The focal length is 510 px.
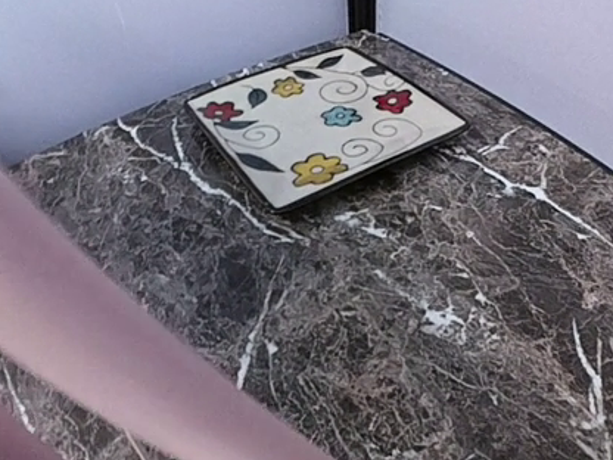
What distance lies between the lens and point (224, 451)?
6.5 centimetres

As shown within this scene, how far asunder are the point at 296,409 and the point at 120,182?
27.7 cm

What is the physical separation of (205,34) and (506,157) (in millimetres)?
382

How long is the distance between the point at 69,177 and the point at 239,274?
0.738ft

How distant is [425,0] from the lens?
569mm

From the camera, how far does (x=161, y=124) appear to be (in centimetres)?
51.1

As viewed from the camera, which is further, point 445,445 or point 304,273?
point 304,273

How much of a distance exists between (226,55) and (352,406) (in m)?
0.485

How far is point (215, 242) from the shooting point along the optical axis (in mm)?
386

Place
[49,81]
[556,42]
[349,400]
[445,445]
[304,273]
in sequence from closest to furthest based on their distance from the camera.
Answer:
[445,445], [349,400], [304,273], [556,42], [49,81]

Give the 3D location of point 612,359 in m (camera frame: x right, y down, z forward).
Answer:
(0.202, 0.086, 0.285)

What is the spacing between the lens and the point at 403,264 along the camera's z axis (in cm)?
35.7

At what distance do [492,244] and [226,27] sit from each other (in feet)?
1.396

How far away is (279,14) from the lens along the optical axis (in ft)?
2.044

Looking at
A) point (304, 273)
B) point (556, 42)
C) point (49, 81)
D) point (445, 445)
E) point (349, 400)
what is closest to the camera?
point (445, 445)

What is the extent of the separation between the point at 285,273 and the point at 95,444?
0.574ft

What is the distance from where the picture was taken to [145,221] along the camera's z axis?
408mm

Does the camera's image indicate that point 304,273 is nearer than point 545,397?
No

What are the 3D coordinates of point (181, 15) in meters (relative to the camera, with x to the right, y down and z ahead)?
(-0.149, -0.253, 0.550)

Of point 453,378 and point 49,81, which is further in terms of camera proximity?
point 49,81

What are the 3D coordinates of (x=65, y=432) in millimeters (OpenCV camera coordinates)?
(-152, 127, 277)

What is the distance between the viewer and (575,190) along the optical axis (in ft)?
1.307

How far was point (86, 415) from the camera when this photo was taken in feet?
0.938
